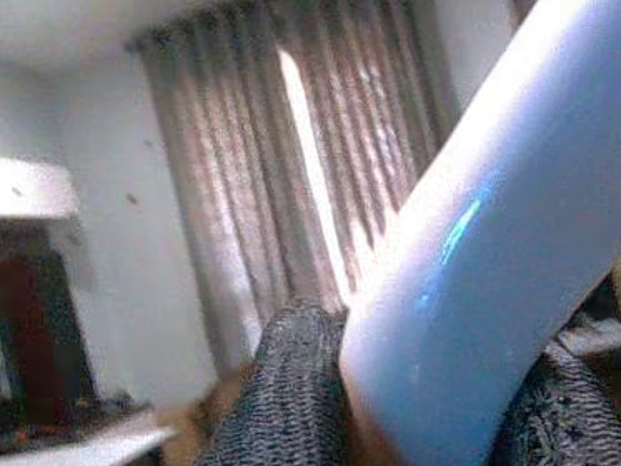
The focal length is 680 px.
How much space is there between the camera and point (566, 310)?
73 mm

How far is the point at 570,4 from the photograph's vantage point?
0.07 m

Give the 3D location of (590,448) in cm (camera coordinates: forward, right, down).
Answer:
(6.0, 2.6, 2.0)

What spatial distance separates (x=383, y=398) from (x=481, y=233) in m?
0.02

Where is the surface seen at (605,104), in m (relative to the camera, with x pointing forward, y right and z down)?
(0.068, 0.030, -0.013)

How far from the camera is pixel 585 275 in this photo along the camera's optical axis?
0.07 metres

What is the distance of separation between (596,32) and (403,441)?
4.7cm

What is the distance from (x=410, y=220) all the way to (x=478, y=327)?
0.01 metres

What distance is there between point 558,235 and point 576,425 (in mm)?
20

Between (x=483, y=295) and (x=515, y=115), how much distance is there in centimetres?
1.9

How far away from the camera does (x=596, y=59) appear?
0.07 metres

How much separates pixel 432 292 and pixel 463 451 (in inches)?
0.70

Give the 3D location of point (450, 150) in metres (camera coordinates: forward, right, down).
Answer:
(0.078, 0.016, -0.009)

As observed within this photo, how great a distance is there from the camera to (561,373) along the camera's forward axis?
7.0 centimetres

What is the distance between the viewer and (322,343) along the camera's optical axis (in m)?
0.08

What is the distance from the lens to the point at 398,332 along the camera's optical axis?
7.3cm

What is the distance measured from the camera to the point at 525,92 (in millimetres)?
72

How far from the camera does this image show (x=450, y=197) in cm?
7.3
